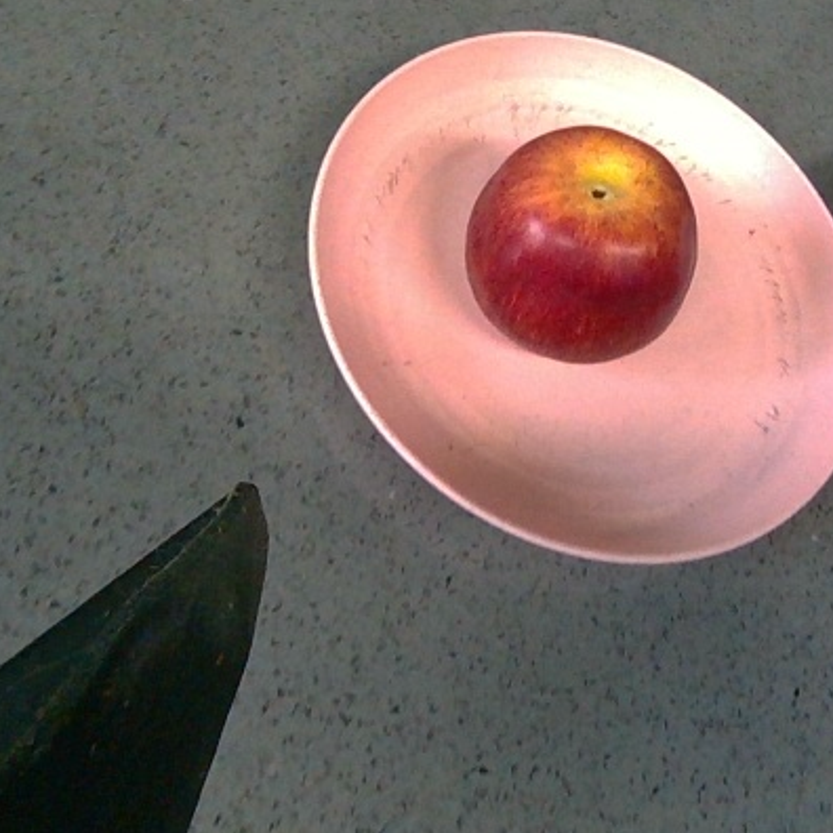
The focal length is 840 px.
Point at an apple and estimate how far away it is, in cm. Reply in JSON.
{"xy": [579, 232], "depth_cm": 26.4}
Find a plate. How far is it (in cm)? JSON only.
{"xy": [678, 449], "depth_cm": 31.7}
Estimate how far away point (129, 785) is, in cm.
7.3
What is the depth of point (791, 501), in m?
0.29
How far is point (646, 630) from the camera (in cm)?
28.6
